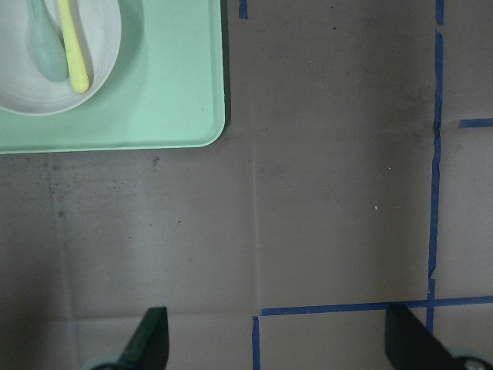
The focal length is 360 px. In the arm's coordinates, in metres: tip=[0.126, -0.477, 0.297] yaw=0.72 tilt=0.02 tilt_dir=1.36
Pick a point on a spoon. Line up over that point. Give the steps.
Spoon: at (48, 52)
Spot straight below the gripper: (255, 211)
Offset right in the picture ≈ -0.242 m
Offset up in the picture ≈ 0.197 m
Picture right, in the arm's axes = (cos(yaw), sin(yaw)) = (cos(0.72), sin(0.72)) = (0.752, 0.659)
Picture up, in the arm's axes = (-sin(yaw), cos(yaw)) = (-0.659, 0.752)
Move = offset right × picture right + offset up × picture up = -0.242 × (0.752, 0.659) + 0.197 × (-0.659, 0.752) = (-0.312, -0.011) m
New position = tip + move = (0.126, -0.477) + (-0.312, -0.011) = (-0.186, -0.488) m
Length of the move = √((-0.312)² + (-0.011)²) = 0.312 m
Lined up already (within 0.02 m)? 0.312 ≥ 0.02, so no
